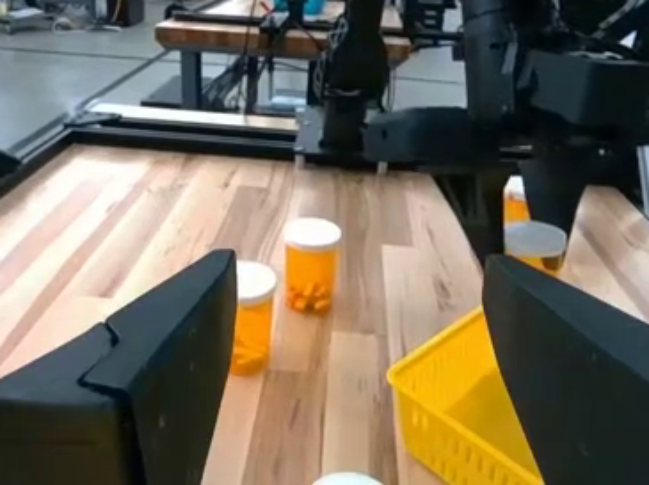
how much left or right till im lined up with the basket near (477, 469)
(in millimetres) Just the number. Use signs: + is right.
+72
How big is the sideways gap from the hand to the pill bottle near (310, 233), and which way, in millimetres? Just the number. Use signs: + is right.
-16
Would the gripper still be short of the basket near (477, 469) after advancing 200 millimeters in the direction it points?
no
If the hand keeps moving straight where it points, how far until the fingertips are level with the pill bottle near (310, 233), in millimetres? Just the number.
314
on the wrist cam picture how far up or down is the basket near (477, 469) from where the fingers aim
(in millimetres) Just the number. Use signs: + is down.
+184
